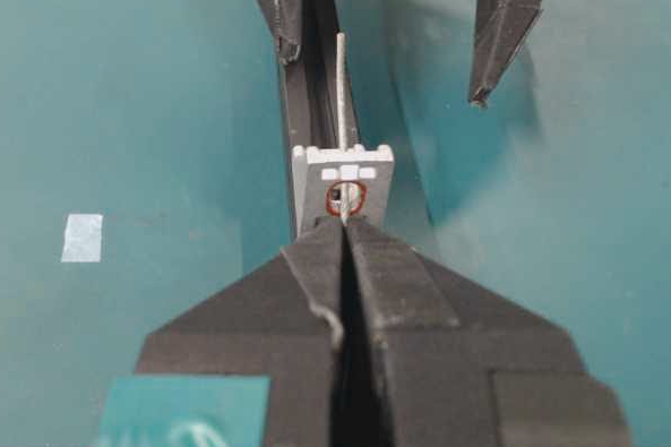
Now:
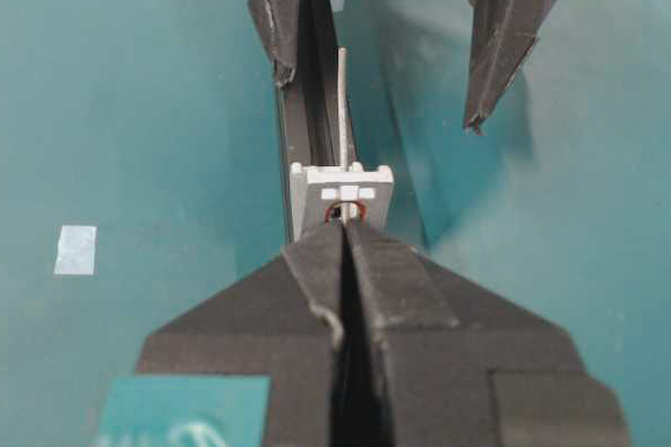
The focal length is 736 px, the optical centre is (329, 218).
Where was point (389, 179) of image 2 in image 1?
[390, 158]
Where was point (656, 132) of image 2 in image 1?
[664, 110]
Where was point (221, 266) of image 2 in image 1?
[226, 252]
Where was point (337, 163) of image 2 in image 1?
[338, 145]
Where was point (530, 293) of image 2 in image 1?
[535, 273]
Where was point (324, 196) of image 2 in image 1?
[324, 176]
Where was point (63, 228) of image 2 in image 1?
[70, 216]
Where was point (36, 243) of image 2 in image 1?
[44, 232]
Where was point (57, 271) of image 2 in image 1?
[64, 259]
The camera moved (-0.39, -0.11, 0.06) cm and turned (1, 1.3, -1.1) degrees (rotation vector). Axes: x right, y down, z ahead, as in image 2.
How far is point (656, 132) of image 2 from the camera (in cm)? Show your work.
In image 1: (664, 110)
Lens distortion: small
Without the rotation = (664, 110) rotated by (-1, -1.3, 1.1) degrees = (645, 130)
Disparity in x = 645 - 656 = -11 px
Pixels from centre = 645 - 329 = 316 px
Depth = (focal length * move right - pixels from centre * move ahead) / disparity = (736 * (-0.39) - 316 * 0.06) / (-11) = (-287.04 - 18.96) / (-11) = -306 / (-11) = 27.8 cm
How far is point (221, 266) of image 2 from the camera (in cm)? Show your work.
In image 1: (226, 252)
Lens distortion: small
Without the rotation = (226, 252) rotated by (-1, -1.3, 1.1) degrees = (208, 263)
Disparity in x = 208 - 221 = -13 px
Pixels from centre = 208 - 329 = -121 px
Depth = (focal length * move right - pixels from centre * move ahead) / disparity = (736 * (-0.39) - (-121) * 0.06) / (-13) = (-287.04 - (-7.26)) / (-13) = -279.78 / (-13) = 21.5 cm
